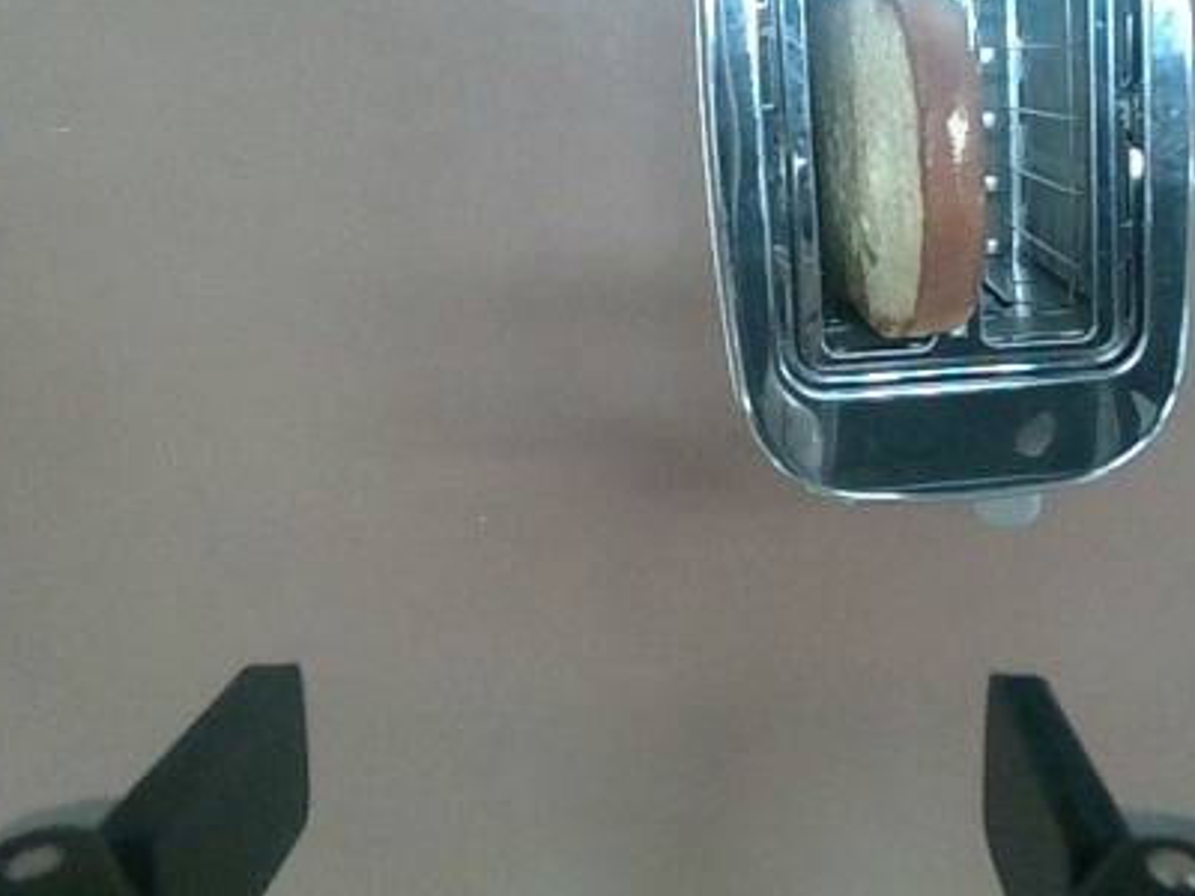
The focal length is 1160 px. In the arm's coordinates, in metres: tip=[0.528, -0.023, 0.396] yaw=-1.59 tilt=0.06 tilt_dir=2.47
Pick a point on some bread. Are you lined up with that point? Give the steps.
Bread: at (894, 64)
Where the gripper would land: (731, 270)
Error right in the picture ~ 0.052 m
Error up in the picture ~ 0.093 m
Picture right, in the arm's axes = (cos(yaw), sin(yaw)) = (cos(-1.59), sin(-1.59)) = (-0.019, -1.000)
Picture up, in the arm's axes = (-sin(yaw), cos(yaw)) = (1.000, -0.019)
Move = error right * picture right + error up * picture up = 0.052 * (-0.019, -1.000) + 0.093 * (1.000, -0.019) = (0.092, -0.054) m
Goal = tip + move = (0.528, -0.023) + (0.092, -0.054) = (0.620, -0.077) m
Distance to move = sqrt(0.092**2 + (-0.054)**2) = 0.107 m
Lined up (within 0.02 m)? 0.107 >= 0.02, so no
